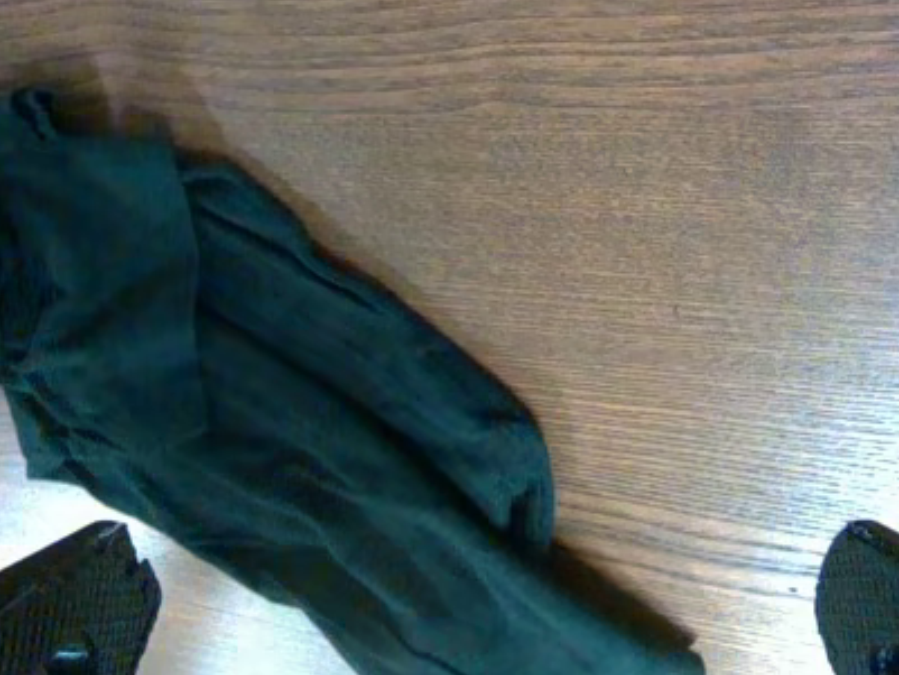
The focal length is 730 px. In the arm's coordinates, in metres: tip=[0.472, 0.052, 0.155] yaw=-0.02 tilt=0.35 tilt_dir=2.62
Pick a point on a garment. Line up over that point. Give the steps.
Garment: at (77, 270)
Spot straight below the gripper: (632, 354)
Error right in the image ≈ -0.199 m
Error up in the image ≈ 0.024 m
Image right, in the arm's axes = (cos(yaw), sin(yaw)) = (cos(-0.02), sin(-0.02)) = (1.000, -0.020)
Image up, in the arm's axes = (-sin(yaw), cos(yaw)) = (0.020, 1.000)
Move = error right × image right + error up × image up = -0.199 × (1.000, -0.020) + 0.024 × (0.020, 1.000) = (-0.199, 0.028) m
New position = tip + move = (0.472, 0.052) + (-0.199, 0.028) = (0.273, 0.080) m
Distance to move = √((-0.199)² + 0.028²) = 0.201 m
Already lined up (within 0.02 m)? 0.201 ≥ 0.02, so no
